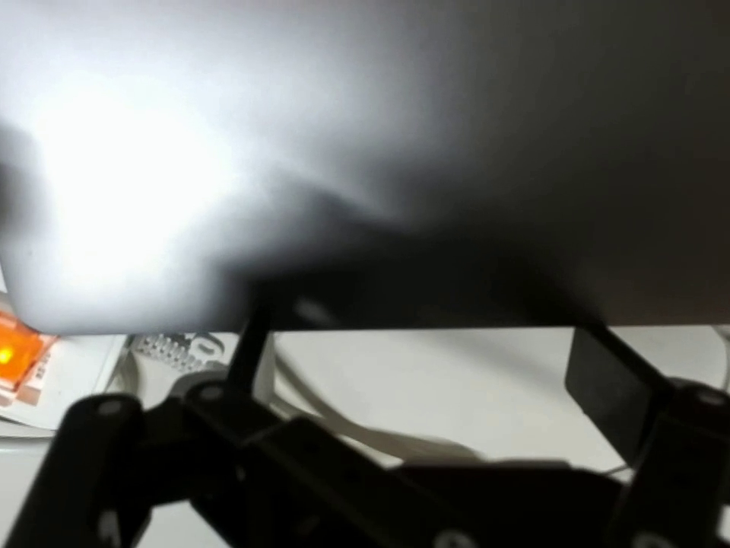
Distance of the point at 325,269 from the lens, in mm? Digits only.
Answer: 150
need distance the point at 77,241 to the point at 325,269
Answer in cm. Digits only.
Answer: 6.6
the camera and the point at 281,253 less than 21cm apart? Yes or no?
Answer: yes
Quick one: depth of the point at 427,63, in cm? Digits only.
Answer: 12.6
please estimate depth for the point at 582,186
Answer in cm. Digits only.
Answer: 14.1
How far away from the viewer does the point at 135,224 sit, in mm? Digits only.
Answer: 141
